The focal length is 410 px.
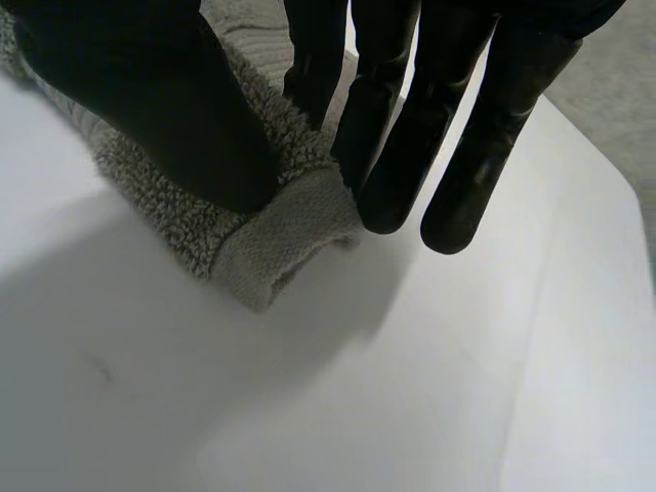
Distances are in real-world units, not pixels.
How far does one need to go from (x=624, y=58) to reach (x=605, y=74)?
0.081 ft

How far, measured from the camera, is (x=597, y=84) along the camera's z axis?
0.54 meters

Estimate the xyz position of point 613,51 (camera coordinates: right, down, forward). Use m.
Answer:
(0.374, -0.247, 0.518)

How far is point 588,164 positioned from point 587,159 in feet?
0.05

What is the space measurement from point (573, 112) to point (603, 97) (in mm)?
37

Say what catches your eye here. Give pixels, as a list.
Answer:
- white table (411, 400)
- grey terry towel (276, 240)

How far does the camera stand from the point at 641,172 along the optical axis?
56.2 centimetres

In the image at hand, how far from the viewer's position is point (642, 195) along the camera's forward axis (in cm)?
57.2

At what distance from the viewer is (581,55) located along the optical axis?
0.54 m

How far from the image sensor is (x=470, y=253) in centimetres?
21.3

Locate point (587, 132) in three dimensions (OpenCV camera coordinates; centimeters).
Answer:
(37.7, -15.7, 57.3)

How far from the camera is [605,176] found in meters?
0.51

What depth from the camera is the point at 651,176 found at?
558 mm

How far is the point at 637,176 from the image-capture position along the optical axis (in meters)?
0.57
